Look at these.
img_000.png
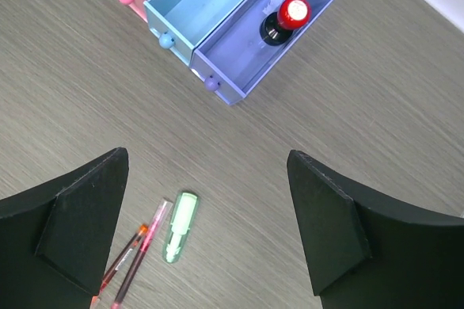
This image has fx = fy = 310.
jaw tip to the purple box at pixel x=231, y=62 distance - 27.9 cm
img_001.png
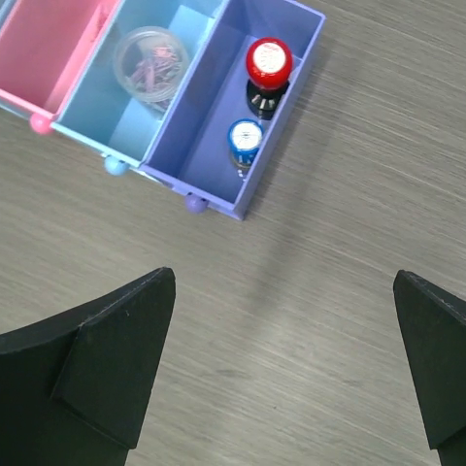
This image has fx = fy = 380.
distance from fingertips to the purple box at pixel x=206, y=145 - 23.3 cm
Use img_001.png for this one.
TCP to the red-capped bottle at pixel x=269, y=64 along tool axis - 18.8 cm
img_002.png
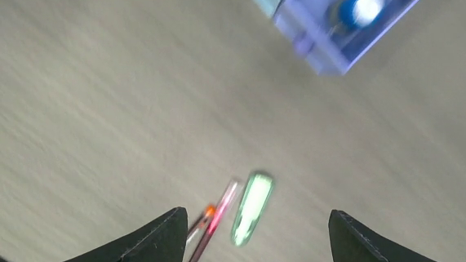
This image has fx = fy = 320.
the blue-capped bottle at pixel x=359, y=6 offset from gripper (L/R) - 7.9 cm right
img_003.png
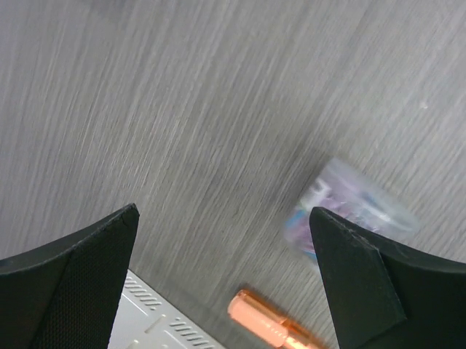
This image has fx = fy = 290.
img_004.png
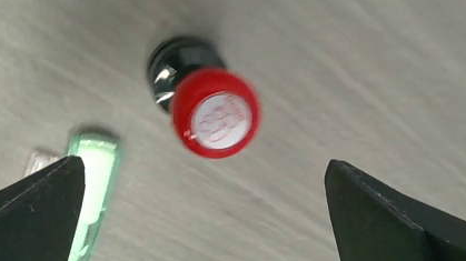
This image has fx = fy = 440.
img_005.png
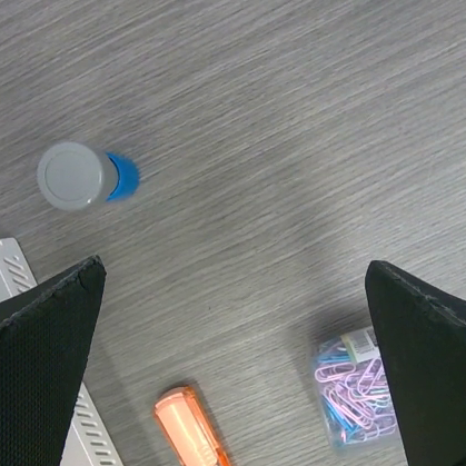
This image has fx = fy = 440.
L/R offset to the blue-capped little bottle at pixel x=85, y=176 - 7.1 cm left
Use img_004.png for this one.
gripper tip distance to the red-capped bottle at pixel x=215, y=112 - 2.5 cm
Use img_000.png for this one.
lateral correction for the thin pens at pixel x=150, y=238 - 7.2 cm left
